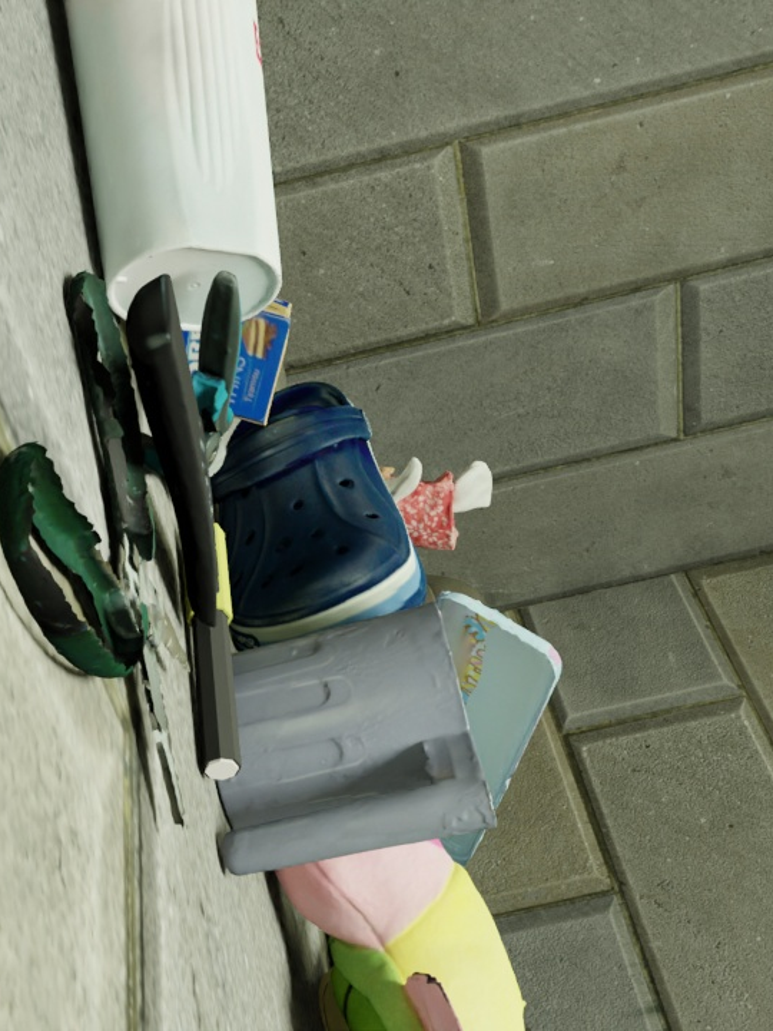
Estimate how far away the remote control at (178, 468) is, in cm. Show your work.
Opposite edges: (144, 288), (216, 617)
Actual size across the view ≈ 12.4 cm
Size in pixels = √((216 − 144)² + (617 − 288)²) = 337 px
Focal length ≈ 1310 px
Depth = focal length × actual size / size in pixels = 1310 × 12.4 / 337 = 48.2 cm
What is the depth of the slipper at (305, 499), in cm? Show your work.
Opposite edges: (280, 390), (339, 625)
Actual size across the view ≈ 12.9 cm
Size in pixels = √((339 − 280)² + (625 − 390)²) = 242 px
Depth = focal length × actual size / size in pixels = 1310 × 12.9 / 242 = 69.8 cm
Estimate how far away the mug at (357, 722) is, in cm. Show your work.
Opposite edges: (217, 786), (468, 720)
Actual size across the view ≈ 10.7 cm
Size in pixels = √((468 − 217)² + (786 − 720)²) = 260 px
Depth = focal length × actual size / size in pixels = 1310 × 10.7 / 260 = 53.9 cm
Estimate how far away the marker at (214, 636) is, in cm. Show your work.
Opposite edges: (212, 525), (228, 778)
Actual size across the view ≈ 10.4 cm
Size in pixels = √((228 − 212)² + (778 − 525)²) = 254 px
Depth = focal length × actual size / size in pixels = 1310 × 10.4 / 254 = 53.6 cm
